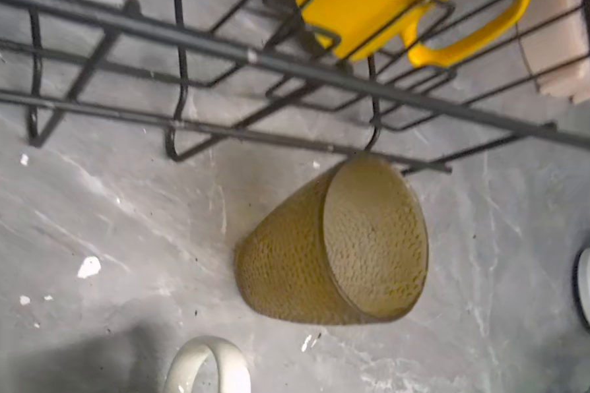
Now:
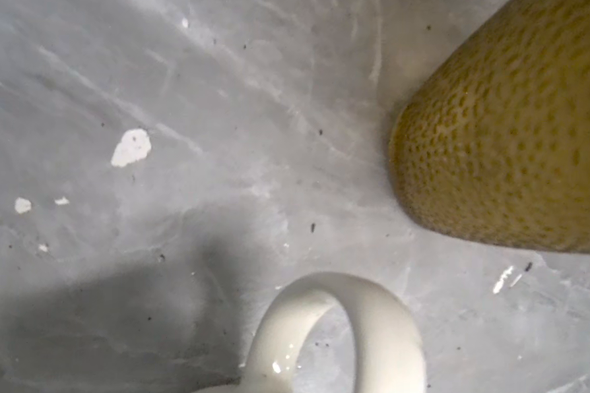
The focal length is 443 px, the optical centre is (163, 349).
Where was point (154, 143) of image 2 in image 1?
[102, 265]
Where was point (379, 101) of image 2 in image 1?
[227, 243]
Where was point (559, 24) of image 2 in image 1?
[292, 225]
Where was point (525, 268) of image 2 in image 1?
[318, 336]
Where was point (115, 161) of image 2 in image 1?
[80, 275]
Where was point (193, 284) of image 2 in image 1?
[128, 347]
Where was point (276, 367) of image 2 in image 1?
[178, 389]
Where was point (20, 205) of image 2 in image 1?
[23, 300]
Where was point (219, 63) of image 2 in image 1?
[138, 221]
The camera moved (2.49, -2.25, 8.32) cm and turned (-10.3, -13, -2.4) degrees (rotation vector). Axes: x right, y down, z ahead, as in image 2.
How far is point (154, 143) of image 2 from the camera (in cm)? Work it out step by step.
Match in image 1: (102, 265)
Lens distortion: small, but non-square pixels can throw off triangulation
Estimated depth ≈ 13.4 cm
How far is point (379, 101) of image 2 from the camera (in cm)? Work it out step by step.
Match in image 1: (227, 243)
Lens distortion: small, but non-square pixels can throw off triangulation
Estimated depth ≈ 14.9 cm
